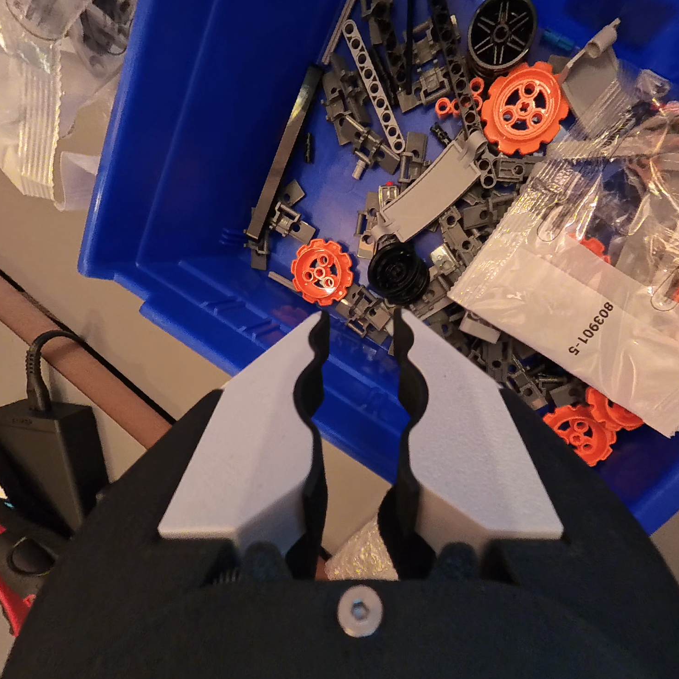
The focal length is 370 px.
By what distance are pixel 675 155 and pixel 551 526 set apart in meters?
0.192

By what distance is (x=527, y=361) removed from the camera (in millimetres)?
212

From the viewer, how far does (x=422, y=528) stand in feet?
0.229

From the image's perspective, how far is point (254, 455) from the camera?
7.7 cm

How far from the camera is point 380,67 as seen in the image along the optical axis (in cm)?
20.5

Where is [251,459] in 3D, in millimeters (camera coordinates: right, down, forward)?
(-17, 25, 75)

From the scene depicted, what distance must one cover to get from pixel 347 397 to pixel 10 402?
0.306 m

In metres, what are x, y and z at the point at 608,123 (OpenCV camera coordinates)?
(0.129, -0.103, 0.174)

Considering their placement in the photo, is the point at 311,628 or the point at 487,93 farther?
the point at 487,93

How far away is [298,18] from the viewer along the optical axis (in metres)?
0.192

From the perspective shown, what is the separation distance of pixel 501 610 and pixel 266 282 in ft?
0.728

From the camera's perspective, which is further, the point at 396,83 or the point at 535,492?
the point at 396,83

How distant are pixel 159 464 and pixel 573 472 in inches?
3.22

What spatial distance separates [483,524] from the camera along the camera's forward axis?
60mm

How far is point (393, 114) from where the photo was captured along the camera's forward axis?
0.674 feet

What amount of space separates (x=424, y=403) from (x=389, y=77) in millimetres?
196

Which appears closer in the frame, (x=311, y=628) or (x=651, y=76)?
(x=311, y=628)

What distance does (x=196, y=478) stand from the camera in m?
0.072

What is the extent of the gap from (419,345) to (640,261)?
139 millimetres

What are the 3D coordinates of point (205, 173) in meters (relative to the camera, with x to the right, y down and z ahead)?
(-0.068, -0.084, 0.198)

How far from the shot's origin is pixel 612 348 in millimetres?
172
